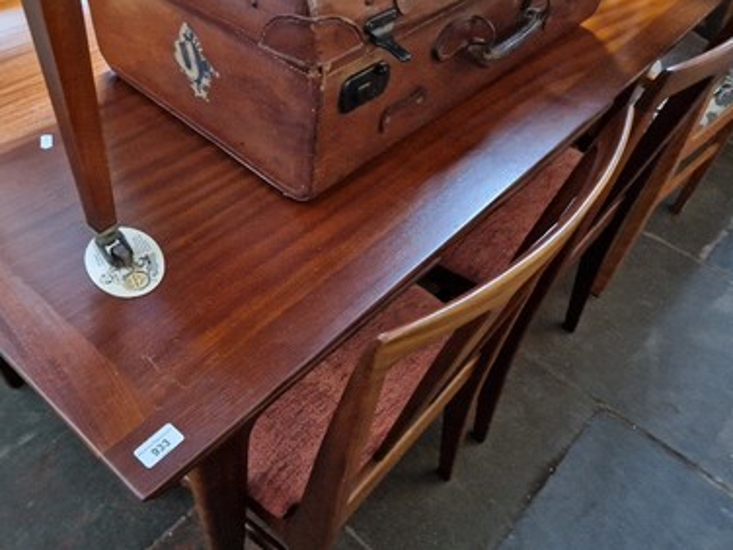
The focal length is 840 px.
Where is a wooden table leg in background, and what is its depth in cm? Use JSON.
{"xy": [67, 61], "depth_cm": 72.4}
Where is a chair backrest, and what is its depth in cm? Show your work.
Position in the image: (453, 340)
Endpoints: (305, 504), (628, 106)
Size in pixels = sqrt((628 - 305)^2 + (504 - 106)^2) = 513 px
Actual size: about 51.7 cm
Depth = focal length * actual size / size in pixels = 840 * 51.7 / 513 = 84.7 cm
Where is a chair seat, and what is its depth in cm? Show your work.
Position in the image: (318, 404)
Endpoints: (250, 498), (435, 297)
Size in pixels = sqrt((435 - 250)^2 + (498 - 297)^2) = 273 px
Actual size: about 33.7 cm
Depth = focal length * actual size / size in pixels = 840 * 33.7 / 273 = 103.7 cm
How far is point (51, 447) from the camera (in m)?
1.460
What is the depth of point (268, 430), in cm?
103.4
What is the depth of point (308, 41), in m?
0.815
